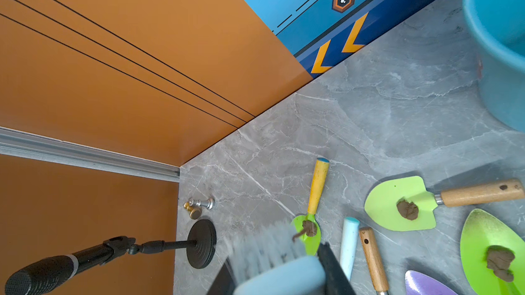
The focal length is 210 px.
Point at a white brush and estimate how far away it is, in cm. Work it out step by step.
Pixel: (279, 276)
Edge pixels: (235, 280), (325, 274)
Size in the image = √((325 − 235)² + (280 − 274)²) = 90 px
Real size ≈ 3.1 cm
Depth = focal length × real size ÷ size in the image = 210 × 3.1 ÷ 90 = 7.2 cm
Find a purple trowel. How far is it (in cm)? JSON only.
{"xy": [425, 289], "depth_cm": 28.4}
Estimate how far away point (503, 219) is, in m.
0.268
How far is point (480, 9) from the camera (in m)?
0.213
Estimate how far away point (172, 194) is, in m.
0.771
